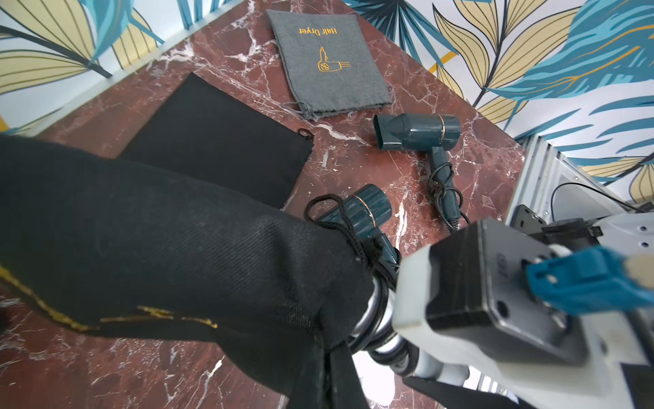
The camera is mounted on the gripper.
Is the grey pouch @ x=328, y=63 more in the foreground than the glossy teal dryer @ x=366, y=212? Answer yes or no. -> no
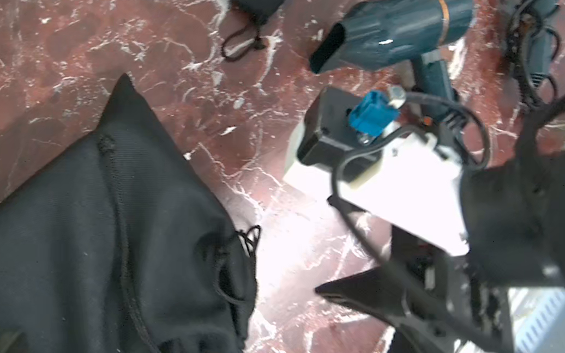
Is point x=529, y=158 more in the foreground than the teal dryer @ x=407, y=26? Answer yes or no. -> yes
